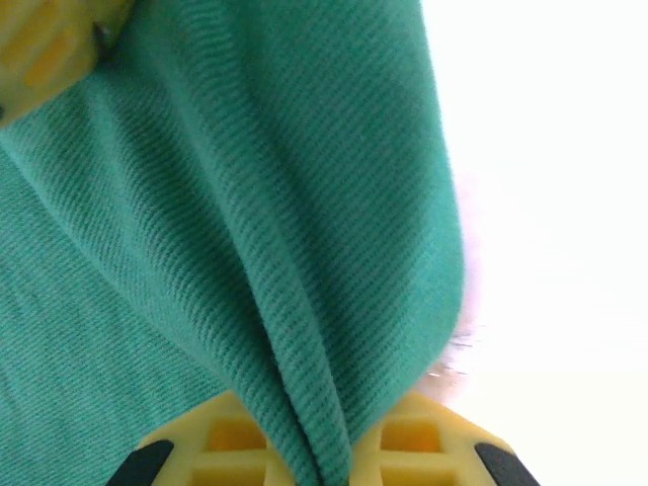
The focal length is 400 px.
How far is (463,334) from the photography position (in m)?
0.09

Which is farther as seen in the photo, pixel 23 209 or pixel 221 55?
pixel 23 209

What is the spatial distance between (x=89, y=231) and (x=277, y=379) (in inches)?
2.28

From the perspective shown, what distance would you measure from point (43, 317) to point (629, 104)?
14.7 centimetres

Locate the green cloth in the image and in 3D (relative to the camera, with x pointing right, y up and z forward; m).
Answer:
[304,304], at (-0.002, -0.010, 0.068)

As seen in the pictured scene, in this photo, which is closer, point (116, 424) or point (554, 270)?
point (554, 270)

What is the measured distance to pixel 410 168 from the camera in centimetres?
7.3

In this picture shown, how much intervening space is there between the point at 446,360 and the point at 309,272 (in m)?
0.04

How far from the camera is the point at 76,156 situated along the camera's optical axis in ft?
0.29

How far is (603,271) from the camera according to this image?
0.08m

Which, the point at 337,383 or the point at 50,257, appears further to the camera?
the point at 50,257

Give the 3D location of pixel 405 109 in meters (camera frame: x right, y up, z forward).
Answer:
(0.016, 0.025, 0.073)

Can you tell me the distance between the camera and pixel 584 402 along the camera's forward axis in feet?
0.29

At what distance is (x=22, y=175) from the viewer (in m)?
0.10

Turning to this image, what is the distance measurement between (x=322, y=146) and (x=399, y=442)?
2.17 inches

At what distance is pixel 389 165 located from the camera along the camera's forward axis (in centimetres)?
7.3

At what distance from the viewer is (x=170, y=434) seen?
63 mm

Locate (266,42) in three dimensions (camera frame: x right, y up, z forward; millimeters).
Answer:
(-10, 39, 76)
